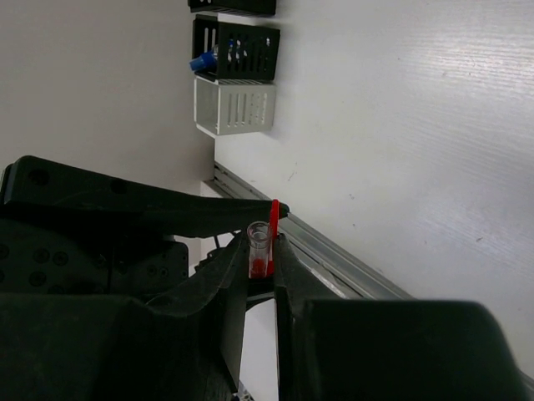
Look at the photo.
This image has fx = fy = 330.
How broad is the white slotted box at [230, 106] in mm?
Answer: 79
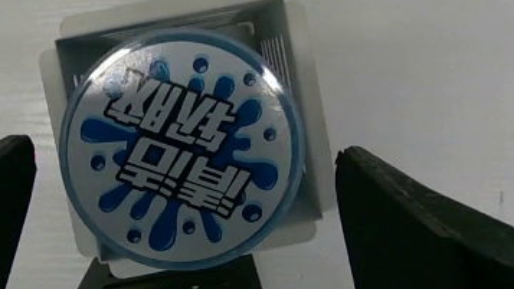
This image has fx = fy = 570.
How broad is the round blue tin at [180, 147] in mm?
Answer: 63
